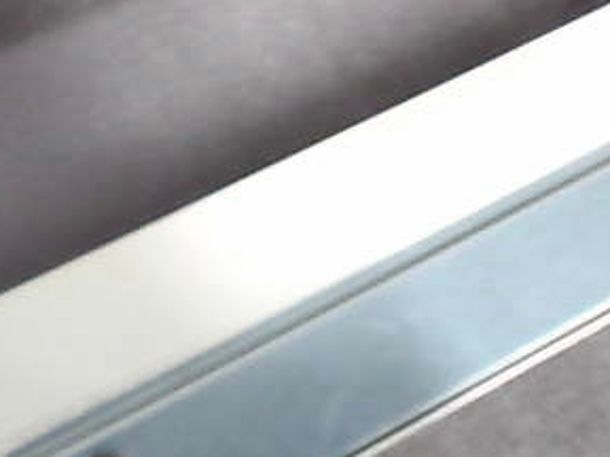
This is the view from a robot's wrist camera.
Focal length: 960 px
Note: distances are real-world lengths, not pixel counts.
distance from the spot at pixel [240, 26] to the spot at pixel [483, 439]: 0.091 m
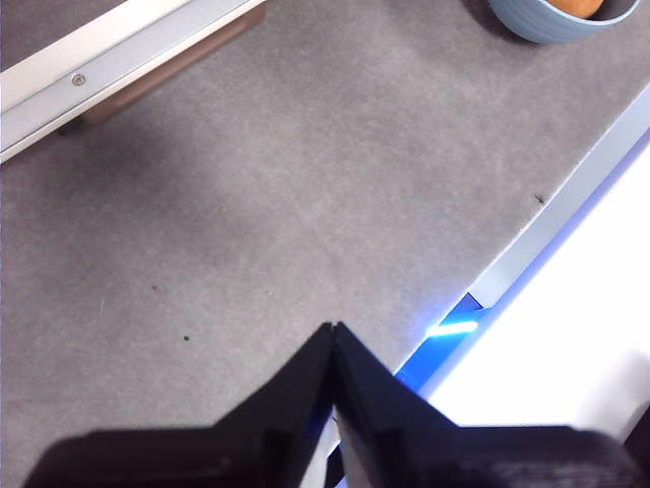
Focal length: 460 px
distance from the spot at pixel [140, 159] to the spot at pixel [295, 400]: 0.251 m
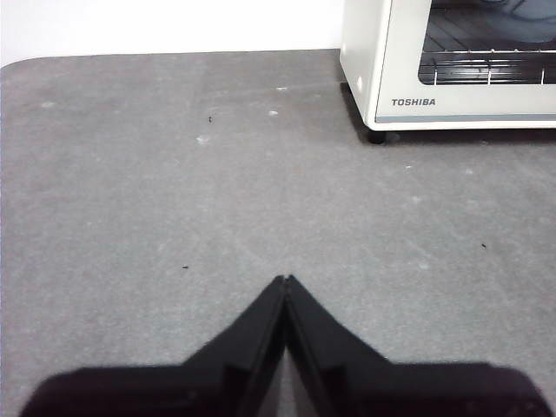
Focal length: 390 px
distance from the spot at pixel [277, 208] to the spot at pixel [200, 60]: 0.410 m
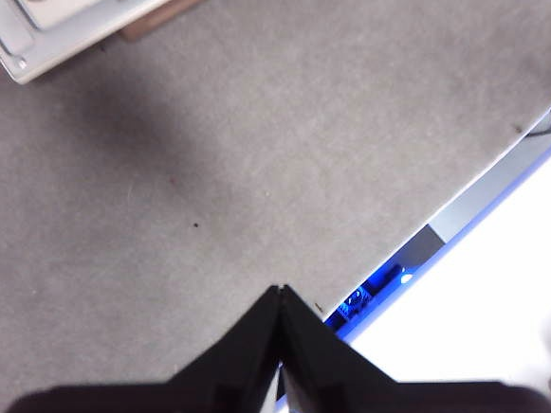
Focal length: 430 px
distance from the spot at pixel [94, 288] to the spot at pixel [112, 303]: 0.016 m
